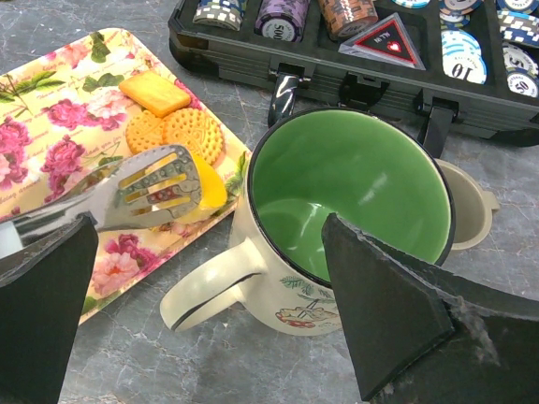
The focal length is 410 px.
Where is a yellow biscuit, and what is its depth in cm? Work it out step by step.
Location: (191, 128)
Opposite edges: (164, 118), (222, 144)
Size in pixels = sqrt((222 - 164)**2 + (144 - 118)**2) = 64 px
Physical size ~ 4.9 cm
Distance = focal length * physical size / size in pixels = 410 * 4.9 / 64 = 31.4 cm
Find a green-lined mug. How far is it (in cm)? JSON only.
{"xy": [338, 163], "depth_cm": 24.9}
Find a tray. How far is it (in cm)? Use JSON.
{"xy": [53, 108], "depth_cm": 33.6}
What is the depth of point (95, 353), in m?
0.250
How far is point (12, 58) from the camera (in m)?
0.368
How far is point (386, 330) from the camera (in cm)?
9.6
